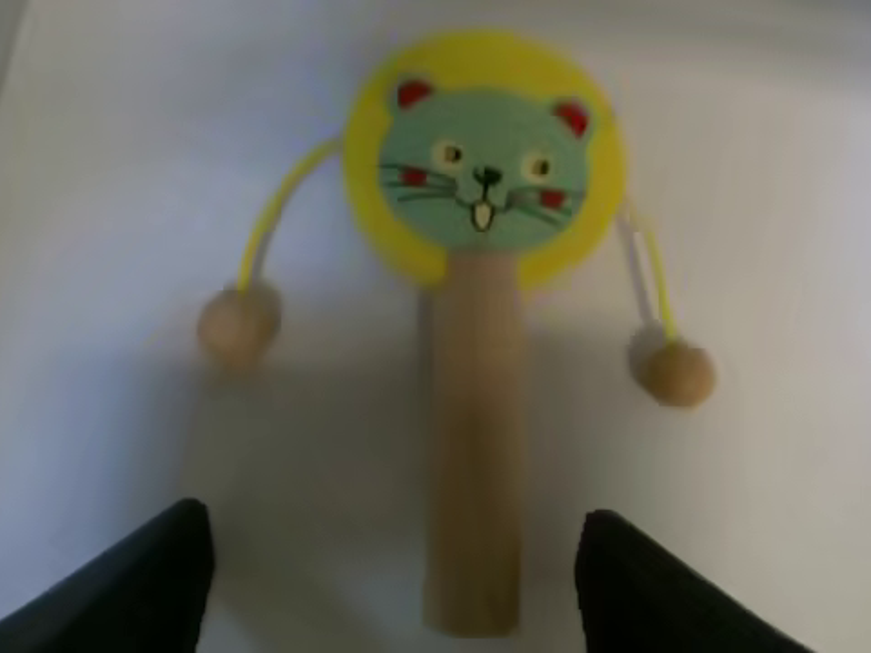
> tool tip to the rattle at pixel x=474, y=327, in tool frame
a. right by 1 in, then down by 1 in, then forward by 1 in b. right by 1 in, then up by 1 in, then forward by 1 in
b
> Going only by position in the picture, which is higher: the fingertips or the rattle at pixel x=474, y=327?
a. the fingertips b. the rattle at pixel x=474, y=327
b
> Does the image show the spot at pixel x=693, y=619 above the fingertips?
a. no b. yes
a
